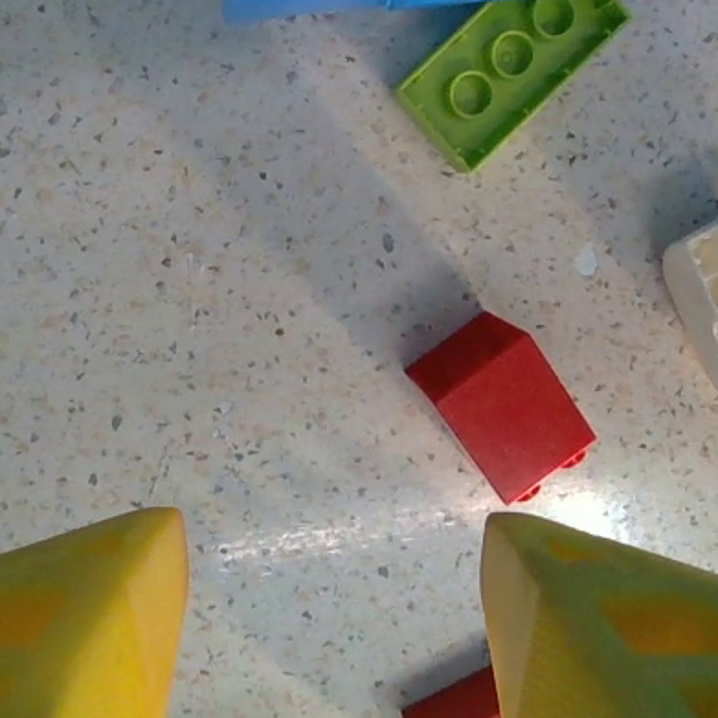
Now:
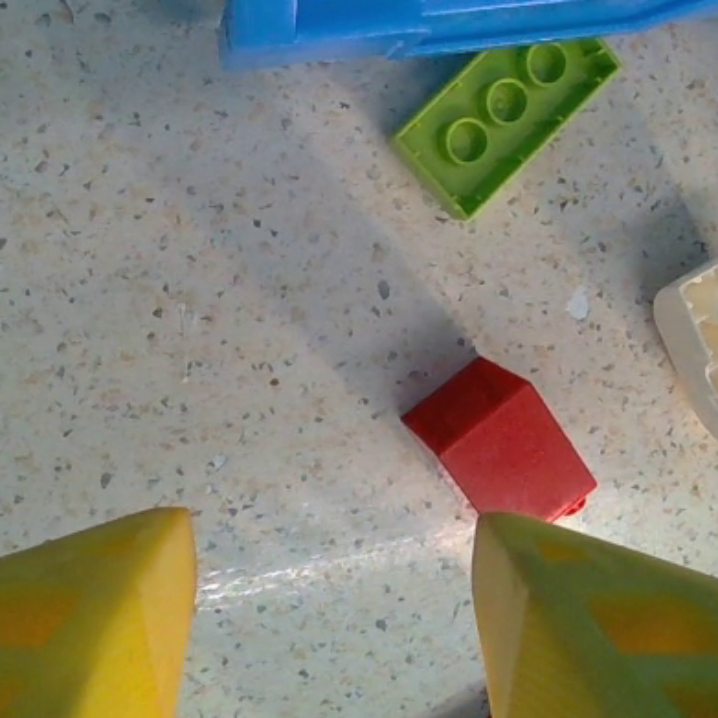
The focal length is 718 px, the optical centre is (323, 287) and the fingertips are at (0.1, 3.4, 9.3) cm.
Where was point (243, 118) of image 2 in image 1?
[249, 71]
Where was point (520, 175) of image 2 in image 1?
[526, 129]
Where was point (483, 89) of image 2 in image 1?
[489, 41]
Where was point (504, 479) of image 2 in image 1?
[505, 432]
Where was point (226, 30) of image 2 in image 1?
out of view
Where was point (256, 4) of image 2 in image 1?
out of view
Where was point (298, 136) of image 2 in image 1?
[303, 90]
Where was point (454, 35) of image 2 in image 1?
out of view
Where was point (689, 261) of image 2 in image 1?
[702, 219]
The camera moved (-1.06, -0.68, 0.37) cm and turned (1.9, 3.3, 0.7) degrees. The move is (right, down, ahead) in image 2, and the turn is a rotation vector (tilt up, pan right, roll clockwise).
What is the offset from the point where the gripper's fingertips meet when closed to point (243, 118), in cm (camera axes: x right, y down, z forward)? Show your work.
Same point in image 1: (249, 71)
Lens distortion: small
Without the rotation = (249, 71) rotated by (-1.9, -3.3, -0.7) degrees = (205, 96)
Shift in x = 205 - 243 = -38 px
Pixels from centre = 205 - 323 = -118 px
Depth = (focal length × move right - pixels from centre × move ahead) / shift = (718 × (-1.06) - (-118) × 0.37) / (-38) = (-761.08 - (-43.66)) / (-38) = -717.42 / (-38) = 18.9 cm
Right of the camera = (x - centre x) × depth / focal length = (243 - 323) × 18.9 / 718 = -2.1 cm
Down from the camera = (y - centre y) × depth / focal length = (118 - 287) × 18.9 / 718 = -4.4 cm
Offset = (right, down, depth) - fingertips = (-2.1, -4.4, 18.9) - (0.1, 3.4, 9.3) = (-2.2, -7.8, 9.6) cm
Between the fingers? no
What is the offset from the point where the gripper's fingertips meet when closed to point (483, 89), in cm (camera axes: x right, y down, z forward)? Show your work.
Same point in image 1: (489, 41)
Lens distortion: small
Without the rotation = (489, 41) rotated by (-1.9, -3.3, -0.7) degrees = (442, 68)
Shift in x = 442 - 483 = -41 px
Pixels from centre = 442 - 323 = 119 px
Depth = (focal length × move right - pixels from centre × move ahead) / shift = (718 × (-1.06) - 119 × 0.37) / (-41) = (-761.08 - 44.03) / (-41) = -805.11 / (-41) = 19.6 cm
Right of the camera = (x - centre x) × depth / focal length = (483 - 323) × 19.6 / 718 = 4.4 cm
Down from the camera = (y - centre y) × depth / focal length = (89 - 287) × 19.6 / 718 = -5.4 cm
Offset = (right, down, depth) - fingertips = (4.4, -5.4, 19.6) - (0.1, 3.4, 9.3) = (4.3, -8.8, 10.3) cm
Between the fingers? no
